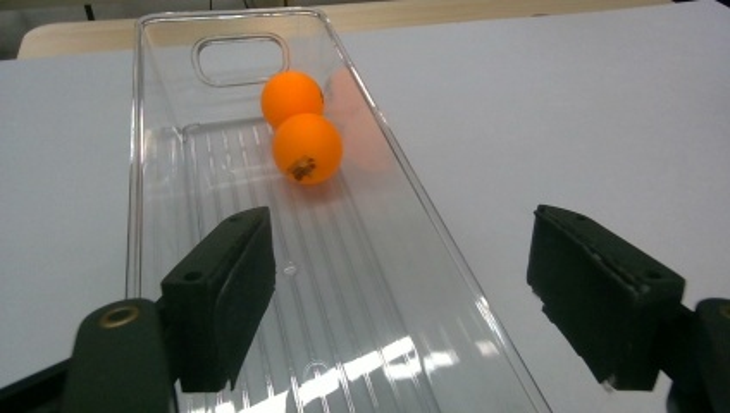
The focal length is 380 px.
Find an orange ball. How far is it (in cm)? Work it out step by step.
Pixel: (307, 141)
Edge pixels: (272, 148), (341, 148)
Size in the image = 341 - 272 = 69 px
Real size ~ 3.8 cm
Distance = focal length * real size / size in the image = 380 * 3.8 / 69 = 20.9 cm
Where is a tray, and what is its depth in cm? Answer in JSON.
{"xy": [381, 339], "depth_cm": 17.9}
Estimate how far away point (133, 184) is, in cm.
13.0
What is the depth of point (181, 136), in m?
0.246
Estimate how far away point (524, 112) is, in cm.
30.3
